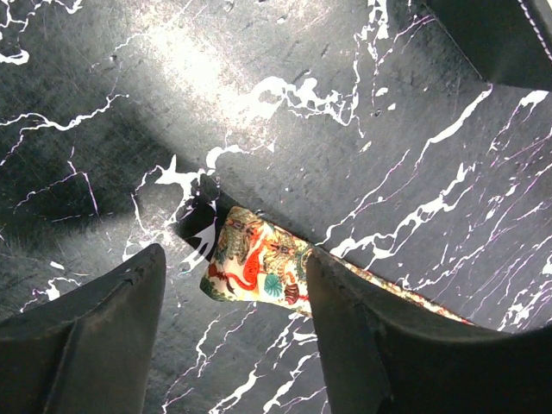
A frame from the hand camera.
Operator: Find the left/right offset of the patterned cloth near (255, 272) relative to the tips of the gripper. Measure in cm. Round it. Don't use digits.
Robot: Right: one centimetre
